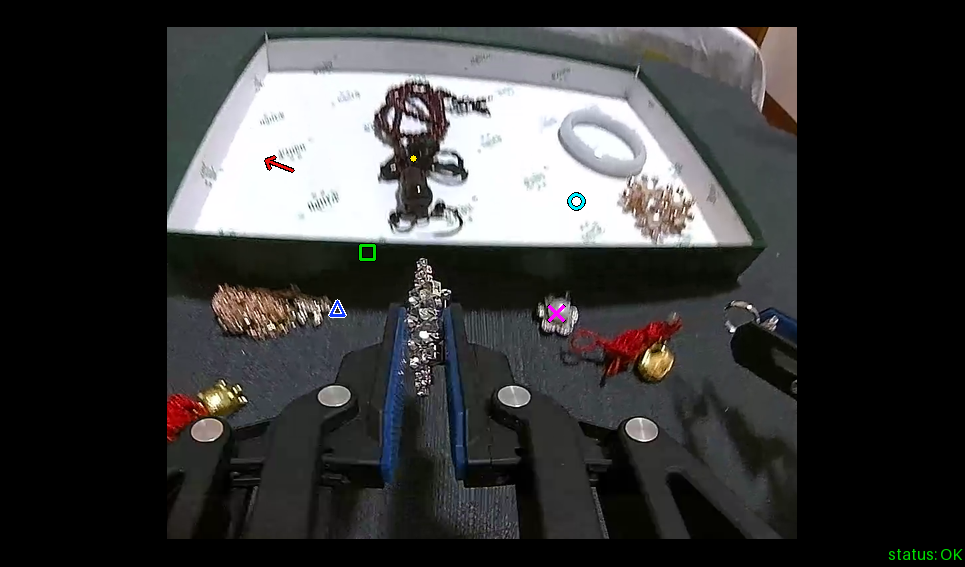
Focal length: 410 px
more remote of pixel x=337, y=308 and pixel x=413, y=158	pixel x=413, y=158
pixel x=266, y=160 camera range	8 inches
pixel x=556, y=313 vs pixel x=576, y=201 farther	pixel x=576, y=201
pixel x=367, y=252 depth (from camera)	6 inches
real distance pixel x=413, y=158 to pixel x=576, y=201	4 inches
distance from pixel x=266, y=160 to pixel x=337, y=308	4 inches
